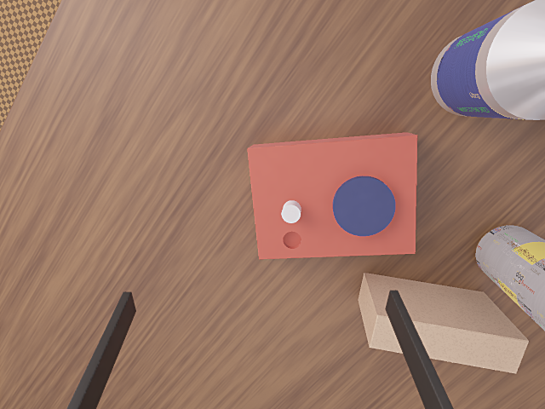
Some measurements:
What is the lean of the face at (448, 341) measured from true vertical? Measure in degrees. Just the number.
90
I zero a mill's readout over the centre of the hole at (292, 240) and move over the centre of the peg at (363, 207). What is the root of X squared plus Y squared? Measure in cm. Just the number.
6.9
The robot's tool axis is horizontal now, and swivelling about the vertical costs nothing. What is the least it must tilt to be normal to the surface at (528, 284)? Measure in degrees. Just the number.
0
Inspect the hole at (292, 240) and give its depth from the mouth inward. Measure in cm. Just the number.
0.5
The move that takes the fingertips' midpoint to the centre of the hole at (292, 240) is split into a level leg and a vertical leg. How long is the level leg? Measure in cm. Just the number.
4.8
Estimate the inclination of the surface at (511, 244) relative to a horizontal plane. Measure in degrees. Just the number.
90
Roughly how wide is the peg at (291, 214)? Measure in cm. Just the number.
1.6
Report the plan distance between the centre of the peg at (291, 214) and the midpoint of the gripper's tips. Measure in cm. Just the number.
1.9
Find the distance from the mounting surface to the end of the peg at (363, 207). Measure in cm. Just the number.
0.8
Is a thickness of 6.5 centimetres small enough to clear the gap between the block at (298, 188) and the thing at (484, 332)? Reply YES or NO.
NO
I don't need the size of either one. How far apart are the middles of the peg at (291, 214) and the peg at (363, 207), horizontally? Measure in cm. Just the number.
6.0
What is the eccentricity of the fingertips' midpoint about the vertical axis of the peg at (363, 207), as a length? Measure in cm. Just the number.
6.2
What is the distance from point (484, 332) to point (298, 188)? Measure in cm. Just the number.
18.4
